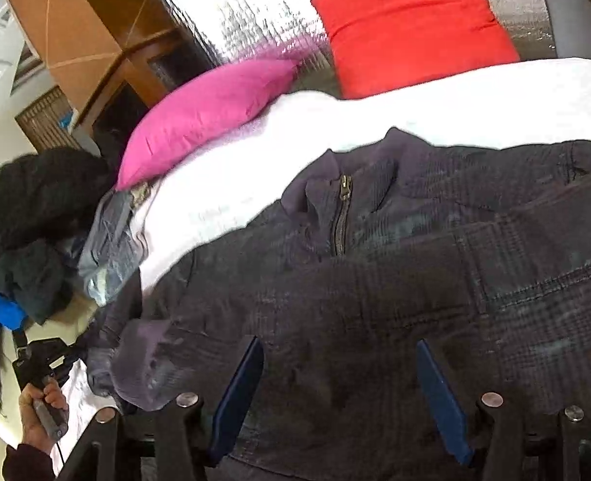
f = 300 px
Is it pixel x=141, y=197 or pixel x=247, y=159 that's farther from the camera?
pixel x=141, y=197

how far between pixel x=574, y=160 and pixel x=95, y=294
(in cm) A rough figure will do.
80

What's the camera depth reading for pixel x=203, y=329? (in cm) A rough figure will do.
22

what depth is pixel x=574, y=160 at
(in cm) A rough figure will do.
12

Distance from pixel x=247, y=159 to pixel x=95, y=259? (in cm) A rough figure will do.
42

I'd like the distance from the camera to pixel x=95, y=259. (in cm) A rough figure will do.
56

